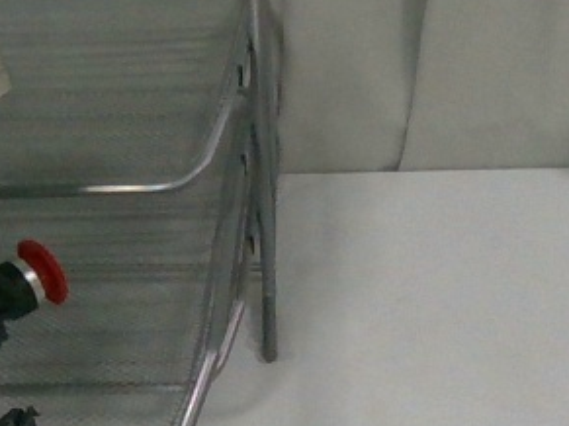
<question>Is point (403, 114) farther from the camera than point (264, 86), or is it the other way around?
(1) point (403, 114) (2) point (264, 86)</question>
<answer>(1)</answer>
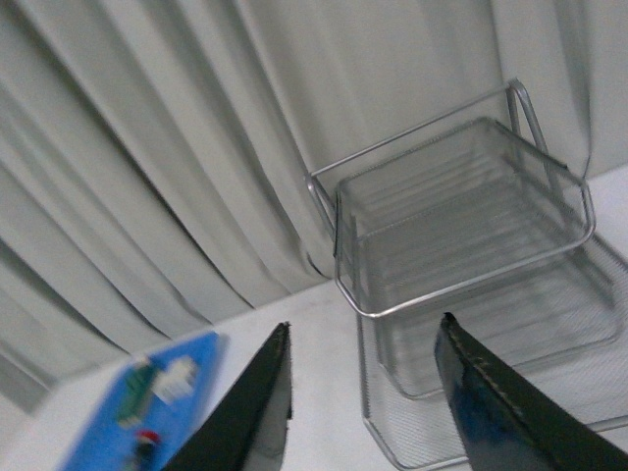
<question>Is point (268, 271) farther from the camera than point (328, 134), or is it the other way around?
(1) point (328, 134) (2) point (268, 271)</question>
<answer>(2)</answer>
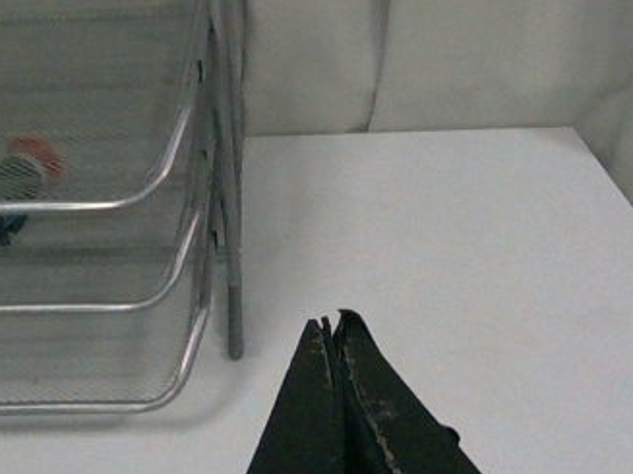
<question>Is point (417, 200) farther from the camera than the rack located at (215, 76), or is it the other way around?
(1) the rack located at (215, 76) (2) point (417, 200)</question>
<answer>(2)</answer>
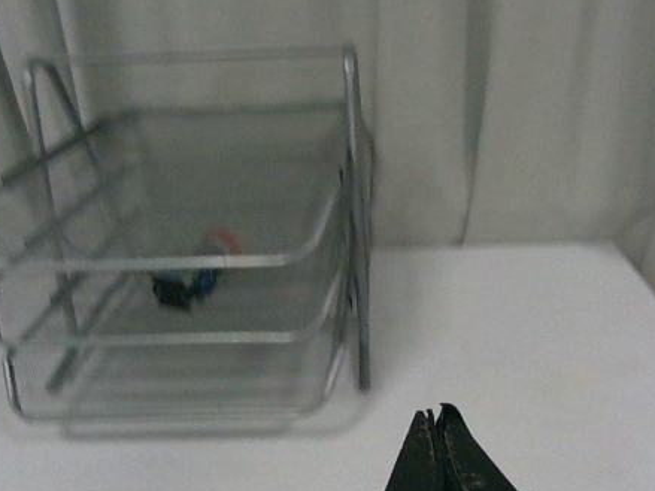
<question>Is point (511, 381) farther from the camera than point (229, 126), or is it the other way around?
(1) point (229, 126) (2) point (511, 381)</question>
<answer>(1)</answer>
